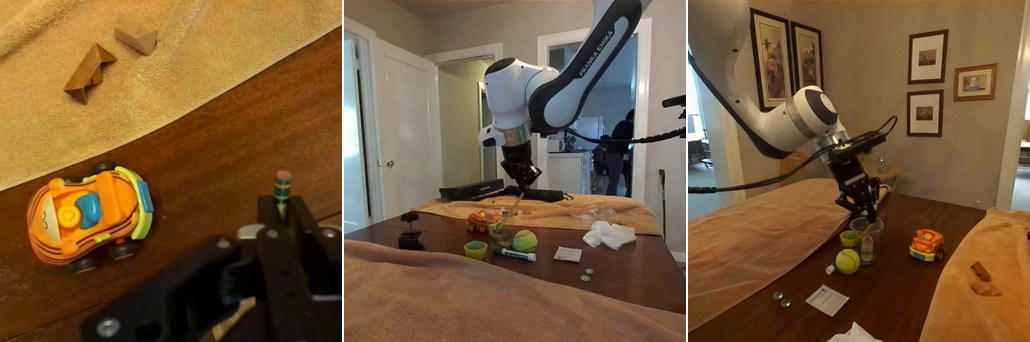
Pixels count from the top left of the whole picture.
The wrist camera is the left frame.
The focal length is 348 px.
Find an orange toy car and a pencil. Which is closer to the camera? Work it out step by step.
Orange toy car: pixel (89, 216), depth ~ 30.5 cm
Pencil: pixel (282, 188), depth ~ 16.4 cm
Comparison: 16.4 < 30.5
Answer: pencil
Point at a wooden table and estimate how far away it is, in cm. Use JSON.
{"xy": [208, 157], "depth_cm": 35.5}
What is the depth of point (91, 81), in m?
0.378
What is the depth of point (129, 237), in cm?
33.9
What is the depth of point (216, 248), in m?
0.117
